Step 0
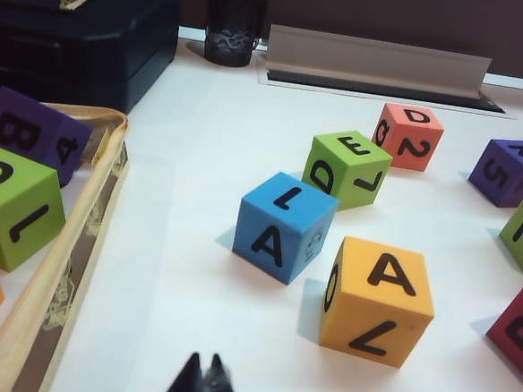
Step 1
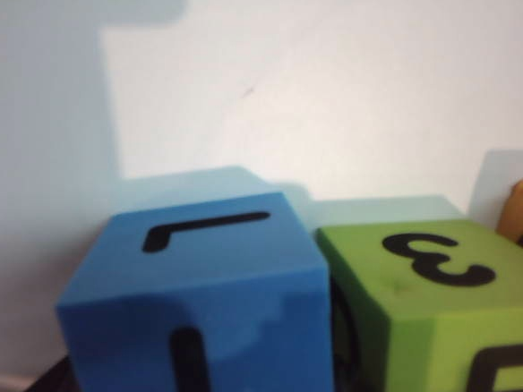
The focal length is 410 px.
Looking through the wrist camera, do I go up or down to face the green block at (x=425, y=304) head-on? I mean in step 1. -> up
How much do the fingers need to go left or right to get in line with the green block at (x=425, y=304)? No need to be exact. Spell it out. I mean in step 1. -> five centimetres right
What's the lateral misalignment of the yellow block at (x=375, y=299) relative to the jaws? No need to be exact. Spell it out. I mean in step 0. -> eight centimetres right
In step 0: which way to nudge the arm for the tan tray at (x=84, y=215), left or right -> left
